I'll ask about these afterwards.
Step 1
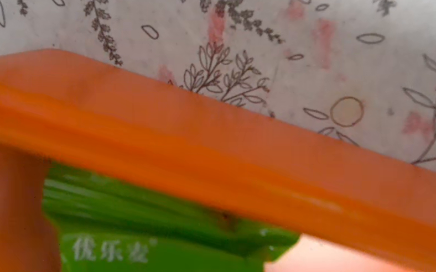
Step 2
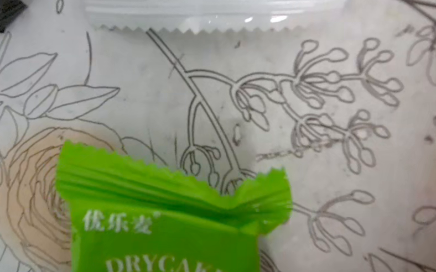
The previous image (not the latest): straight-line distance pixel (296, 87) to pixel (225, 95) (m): 0.019
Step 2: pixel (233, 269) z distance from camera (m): 0.087
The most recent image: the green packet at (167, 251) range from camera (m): 0.084
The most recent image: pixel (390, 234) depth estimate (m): 0.104
